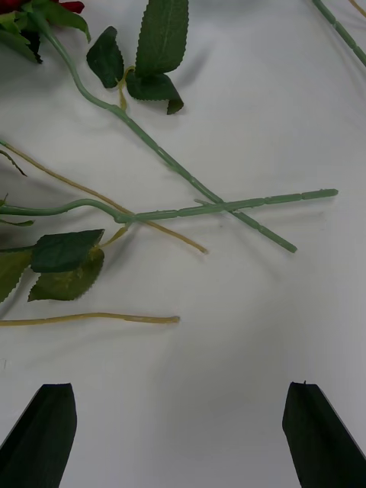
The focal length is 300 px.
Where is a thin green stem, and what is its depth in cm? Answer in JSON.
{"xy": [38, 19], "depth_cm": 18.8}
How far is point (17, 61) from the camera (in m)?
0.225
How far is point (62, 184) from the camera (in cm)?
21.5
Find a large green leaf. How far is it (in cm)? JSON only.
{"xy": [163, 36], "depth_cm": 20.1}
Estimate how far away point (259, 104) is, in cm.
26.0
